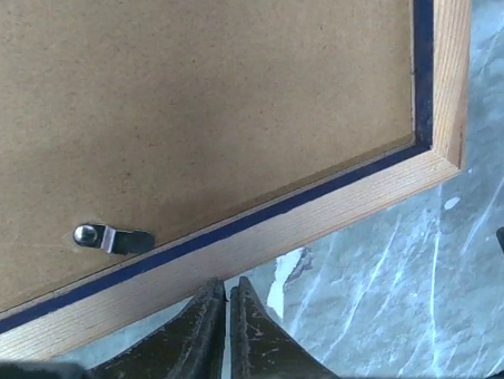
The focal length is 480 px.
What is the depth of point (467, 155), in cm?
19.9
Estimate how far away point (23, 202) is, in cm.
12.1
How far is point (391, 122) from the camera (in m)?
0.16
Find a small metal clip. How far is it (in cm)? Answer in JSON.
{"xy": [95, 235], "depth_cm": 13.4}
